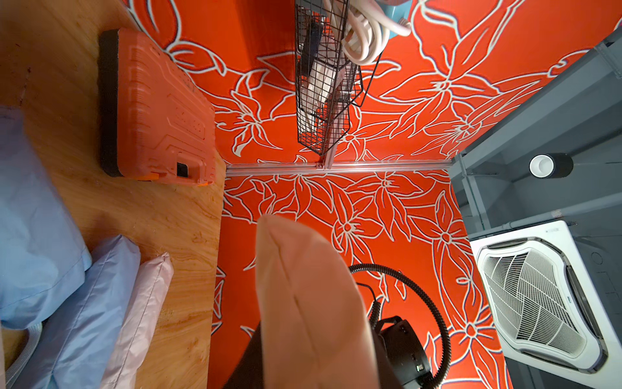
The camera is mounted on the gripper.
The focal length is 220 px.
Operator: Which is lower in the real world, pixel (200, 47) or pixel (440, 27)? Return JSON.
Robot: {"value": "pixel (200, 47)"}
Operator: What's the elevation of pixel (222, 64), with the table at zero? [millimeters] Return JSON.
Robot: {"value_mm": 104}
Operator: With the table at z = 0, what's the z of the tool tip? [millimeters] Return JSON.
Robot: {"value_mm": 264}
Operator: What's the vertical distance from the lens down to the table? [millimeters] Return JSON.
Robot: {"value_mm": 258}
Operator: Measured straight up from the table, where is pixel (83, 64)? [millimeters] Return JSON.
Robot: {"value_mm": 0}
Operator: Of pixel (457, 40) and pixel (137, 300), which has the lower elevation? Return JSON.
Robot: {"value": "pixel (137, 300)"}
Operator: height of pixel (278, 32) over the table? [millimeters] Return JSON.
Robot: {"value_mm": 233}
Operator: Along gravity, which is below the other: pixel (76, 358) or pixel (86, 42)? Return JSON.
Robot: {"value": "pixel (86, 42)"}
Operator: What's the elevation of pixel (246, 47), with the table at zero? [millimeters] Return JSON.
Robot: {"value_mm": 166}
